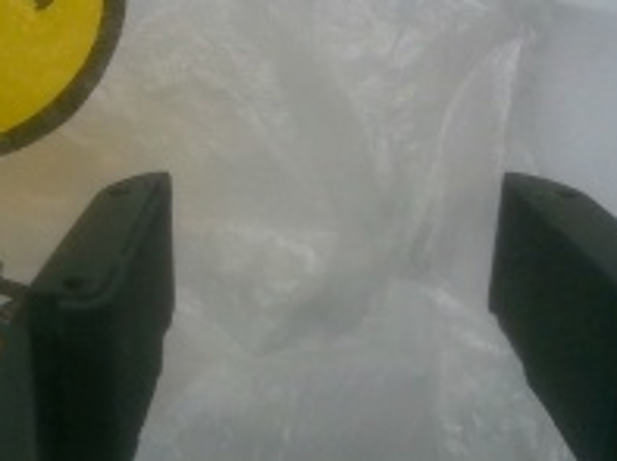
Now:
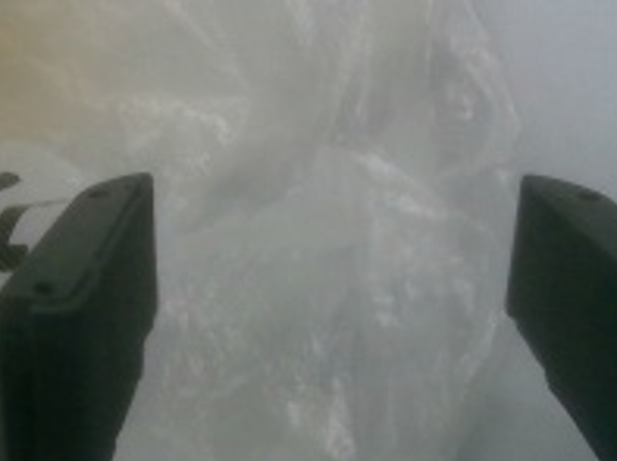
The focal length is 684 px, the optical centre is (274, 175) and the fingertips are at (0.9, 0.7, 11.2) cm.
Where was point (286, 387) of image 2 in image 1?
out of view
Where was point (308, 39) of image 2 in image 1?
[387, 181]
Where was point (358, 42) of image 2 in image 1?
[431, 187]
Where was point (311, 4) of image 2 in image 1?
[391, 152]
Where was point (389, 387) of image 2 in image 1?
out of view
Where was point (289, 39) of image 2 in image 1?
[371, 180]
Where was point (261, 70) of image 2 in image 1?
[345, 207]
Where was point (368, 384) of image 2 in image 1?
out of view
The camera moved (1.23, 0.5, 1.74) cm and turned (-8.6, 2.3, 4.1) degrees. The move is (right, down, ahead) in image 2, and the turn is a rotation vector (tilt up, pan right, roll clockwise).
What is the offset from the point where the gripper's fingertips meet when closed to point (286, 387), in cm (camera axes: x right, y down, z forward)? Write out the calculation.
In image 1: out of view, so can't triangulate
Estimated depth ≈ 14.3 cm
Right of the camera = (x - centre x) × depth / focal length = (286 - 274) × 14.3 / 684 = 0.3 cm
Down from the camera = (y - centre y) × depth / focal length = (387 - 175) × 14.3 / 684 = 4.4 cm
Offset = (right, down, depth) - fingertips = (0.3, 4.4, 14.3) - (0.9, 0.7, 11.2) = (-0.6, 3.7, 3.1) cm
Would the fingertips close on that exact spot? no
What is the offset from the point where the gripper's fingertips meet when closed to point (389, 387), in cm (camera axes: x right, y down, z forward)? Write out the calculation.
In image 1: out of view, so can't triangulate
Estimated depth ≈ 14.2 cm
Right of the camera = (x - centre x) × depth / focal length = (389 - 274) × 14.2 / 684 = 2.4 cm
Down from the camera = (y - centre y) × depth / focal length = (387 - 175) × 14.2 / 684 = 4.4 cm
Offset = (right, down, depth) - fingertips = (2.4, 4.4, 14.2) - (0.9, 0.7, 11.2) = (1.5, 3.7, 3.0) cm
Would the fingertips close on that exact spot? no
